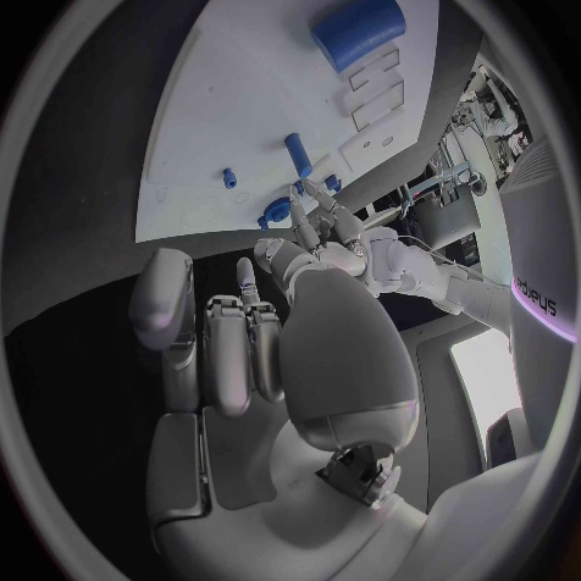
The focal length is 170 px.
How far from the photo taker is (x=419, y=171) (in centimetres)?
44.4

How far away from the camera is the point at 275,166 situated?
18.0 centimetres

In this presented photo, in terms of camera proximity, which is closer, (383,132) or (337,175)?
(383,132)

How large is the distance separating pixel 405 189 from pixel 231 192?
1.43 metres

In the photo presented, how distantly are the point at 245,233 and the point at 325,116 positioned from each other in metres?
0.28

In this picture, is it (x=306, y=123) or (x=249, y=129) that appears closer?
(x=249, y=129)

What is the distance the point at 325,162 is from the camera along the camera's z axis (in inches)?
9.00

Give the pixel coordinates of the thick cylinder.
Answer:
(358,27)

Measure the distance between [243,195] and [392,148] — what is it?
0.30m

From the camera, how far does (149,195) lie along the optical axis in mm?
122

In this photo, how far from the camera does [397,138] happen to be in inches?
8.40

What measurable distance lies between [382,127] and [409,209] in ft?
5.17

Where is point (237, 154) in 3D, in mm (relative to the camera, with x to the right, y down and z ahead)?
(-51, -106, 133)

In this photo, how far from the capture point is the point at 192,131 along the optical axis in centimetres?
8.7

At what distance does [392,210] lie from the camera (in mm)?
1360

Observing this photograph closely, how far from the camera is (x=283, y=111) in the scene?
0.369 ft

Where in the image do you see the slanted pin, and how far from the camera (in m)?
(299, 155), 0.143 m

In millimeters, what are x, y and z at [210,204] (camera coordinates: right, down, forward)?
(-111, -96, 199)

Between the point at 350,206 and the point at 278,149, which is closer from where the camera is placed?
the point at 278,149
